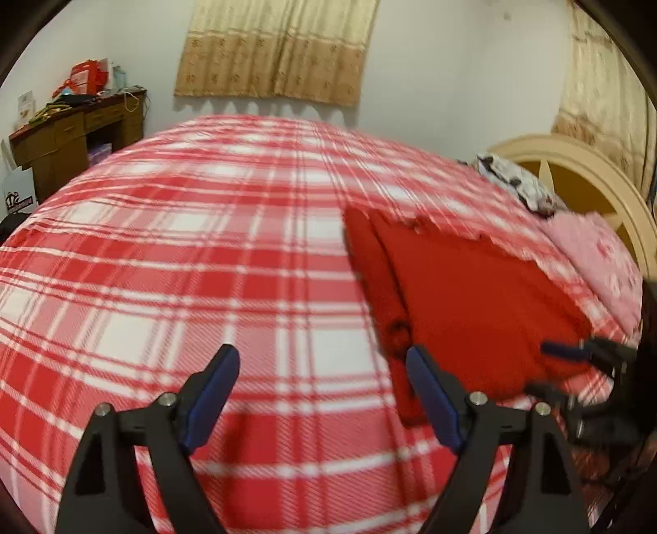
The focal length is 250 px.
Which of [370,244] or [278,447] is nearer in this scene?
[278,447]

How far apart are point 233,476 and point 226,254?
0.636 ft

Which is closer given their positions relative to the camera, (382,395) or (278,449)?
(278,449)

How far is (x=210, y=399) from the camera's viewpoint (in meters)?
0.079

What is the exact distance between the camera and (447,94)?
1565 millimetres

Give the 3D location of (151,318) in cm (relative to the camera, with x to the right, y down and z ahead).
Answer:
(-13.0, 2.9, 15.9)

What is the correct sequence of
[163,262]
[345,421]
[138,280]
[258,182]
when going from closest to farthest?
[345,421] < [138,280] < [163,262] < [258,182]

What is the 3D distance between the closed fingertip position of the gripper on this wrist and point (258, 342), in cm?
6.0

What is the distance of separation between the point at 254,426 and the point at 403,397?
0.321 ft

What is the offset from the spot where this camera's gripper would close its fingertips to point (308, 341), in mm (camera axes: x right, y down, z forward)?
(-9, 11, 49)

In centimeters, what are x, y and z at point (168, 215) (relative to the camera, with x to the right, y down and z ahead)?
(-18.8, -7.9, 26.0)

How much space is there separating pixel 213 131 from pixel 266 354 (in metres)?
0.748

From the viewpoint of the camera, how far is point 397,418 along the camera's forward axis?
0.472 ft

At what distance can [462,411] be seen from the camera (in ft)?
0.218

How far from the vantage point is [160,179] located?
0.318m

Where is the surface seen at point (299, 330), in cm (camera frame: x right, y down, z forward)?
(-1.7, 3.8, 18.6)

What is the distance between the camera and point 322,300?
0.701 ft

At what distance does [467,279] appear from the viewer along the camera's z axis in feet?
0.850

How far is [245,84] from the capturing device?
4.692 ft

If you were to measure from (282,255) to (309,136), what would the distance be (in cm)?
65.1

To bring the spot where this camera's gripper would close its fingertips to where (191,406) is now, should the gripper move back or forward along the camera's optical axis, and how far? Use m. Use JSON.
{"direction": "back", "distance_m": 0.062}

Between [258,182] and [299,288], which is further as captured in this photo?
[258,182]

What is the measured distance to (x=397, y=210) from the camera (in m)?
0.391

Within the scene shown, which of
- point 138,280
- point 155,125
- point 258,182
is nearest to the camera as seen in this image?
point 138,280

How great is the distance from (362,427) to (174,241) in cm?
24.2

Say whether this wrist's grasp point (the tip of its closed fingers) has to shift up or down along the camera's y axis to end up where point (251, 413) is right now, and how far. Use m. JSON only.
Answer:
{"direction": "down", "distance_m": 0.045}

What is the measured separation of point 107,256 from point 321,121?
6.755ft
